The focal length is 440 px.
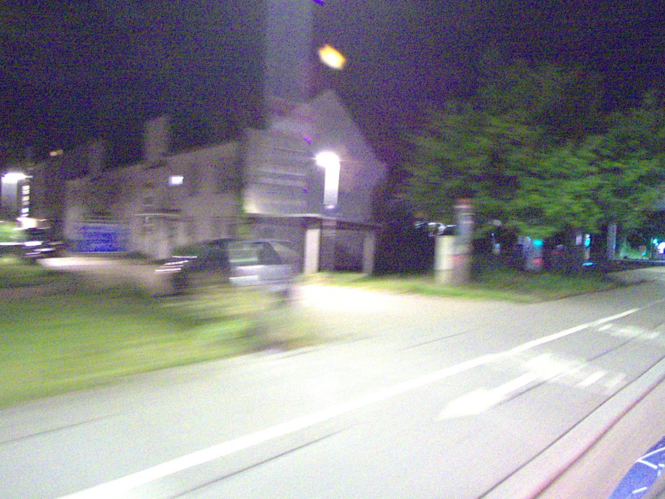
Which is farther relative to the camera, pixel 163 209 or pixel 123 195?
pixel 123 195

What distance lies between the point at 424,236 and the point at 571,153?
50.7 feet

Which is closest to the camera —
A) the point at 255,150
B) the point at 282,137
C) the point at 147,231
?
the point at 282,137

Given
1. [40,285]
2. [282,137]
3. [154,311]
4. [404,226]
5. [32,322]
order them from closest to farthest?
[282,137], [32,322], [154,311], [40,285], [404,226]

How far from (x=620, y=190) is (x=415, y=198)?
6.68 m

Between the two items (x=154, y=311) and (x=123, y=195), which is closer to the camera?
(x=154, y=311)

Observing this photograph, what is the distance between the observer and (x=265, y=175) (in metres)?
20.0

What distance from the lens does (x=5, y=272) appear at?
13.9 m

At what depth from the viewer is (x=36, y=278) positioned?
13005 millimetres

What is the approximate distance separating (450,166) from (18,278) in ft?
45.4

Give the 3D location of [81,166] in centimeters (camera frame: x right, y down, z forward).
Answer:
(-2770, -878, 4629)

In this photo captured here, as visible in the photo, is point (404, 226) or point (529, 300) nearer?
point (529, 300)

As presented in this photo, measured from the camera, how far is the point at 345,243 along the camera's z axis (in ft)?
79.5

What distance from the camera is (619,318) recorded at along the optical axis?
8.92 meters

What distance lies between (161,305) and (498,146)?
10780 mm

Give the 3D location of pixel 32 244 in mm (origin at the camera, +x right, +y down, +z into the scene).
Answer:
(-16317, -245, 22704)

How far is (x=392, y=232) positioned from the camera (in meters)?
26.1

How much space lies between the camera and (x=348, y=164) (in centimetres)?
2414

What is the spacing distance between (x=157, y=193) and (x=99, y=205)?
10.1 metres

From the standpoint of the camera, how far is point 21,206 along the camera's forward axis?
54121mm

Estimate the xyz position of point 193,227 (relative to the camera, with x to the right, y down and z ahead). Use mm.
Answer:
(-7502, -1167, 23092)

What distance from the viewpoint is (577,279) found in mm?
14422

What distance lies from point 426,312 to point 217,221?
50.8 ft
